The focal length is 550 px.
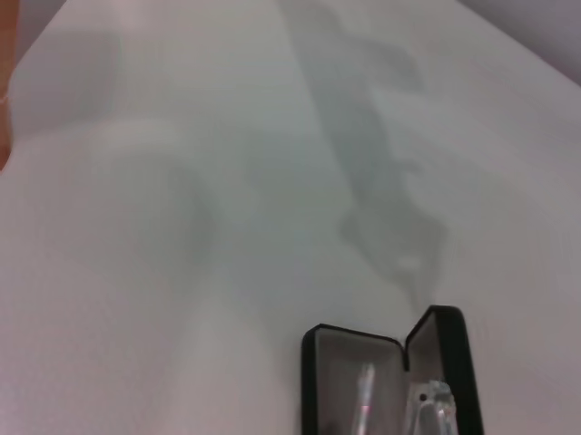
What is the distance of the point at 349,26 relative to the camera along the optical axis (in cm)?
52.3

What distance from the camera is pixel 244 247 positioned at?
1.129ft

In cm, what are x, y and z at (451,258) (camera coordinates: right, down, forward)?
(12.1, 3.1, 43.1)

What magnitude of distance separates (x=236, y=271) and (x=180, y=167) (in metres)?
0.077

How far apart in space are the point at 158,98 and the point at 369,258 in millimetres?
182

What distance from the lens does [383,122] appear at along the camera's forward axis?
47.6cm

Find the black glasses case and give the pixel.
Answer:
[313, 348]

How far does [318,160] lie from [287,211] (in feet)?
0.194

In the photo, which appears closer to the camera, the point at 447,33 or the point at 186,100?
the point at 186,100

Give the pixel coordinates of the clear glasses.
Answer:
(427, 402)

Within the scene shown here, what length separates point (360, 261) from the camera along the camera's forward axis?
385mm

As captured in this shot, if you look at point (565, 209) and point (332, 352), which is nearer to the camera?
point (332, 352)

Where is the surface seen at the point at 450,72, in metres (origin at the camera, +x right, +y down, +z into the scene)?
(0.159, -0.152, 0.570)

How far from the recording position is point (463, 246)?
0.445 meters

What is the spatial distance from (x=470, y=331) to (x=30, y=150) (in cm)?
31.5

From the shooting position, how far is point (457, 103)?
1.791ft

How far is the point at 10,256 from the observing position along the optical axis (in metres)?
0.275

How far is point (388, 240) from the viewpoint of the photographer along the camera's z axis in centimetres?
40.8

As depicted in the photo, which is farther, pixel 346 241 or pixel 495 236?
pixel 495 236
